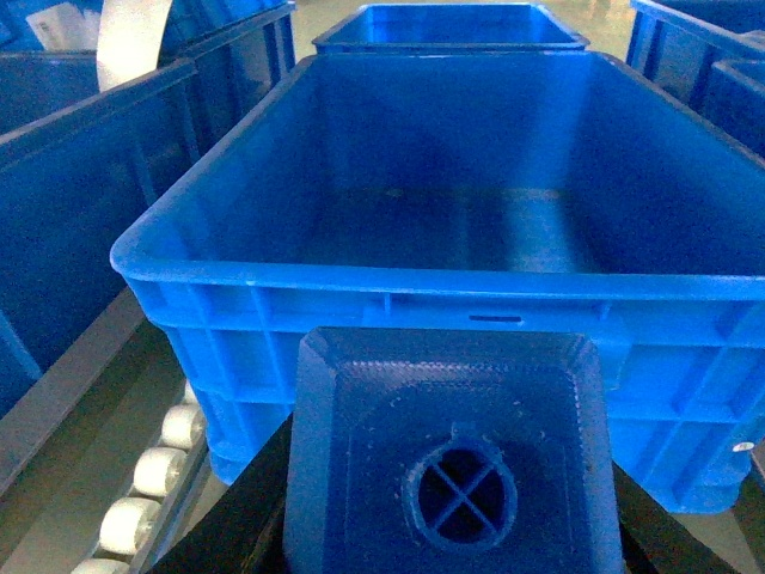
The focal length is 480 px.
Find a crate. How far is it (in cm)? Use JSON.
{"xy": [384, 29], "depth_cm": 89.7}
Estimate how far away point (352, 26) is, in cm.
73.2
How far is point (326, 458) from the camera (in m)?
0.06
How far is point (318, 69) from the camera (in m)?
0.52
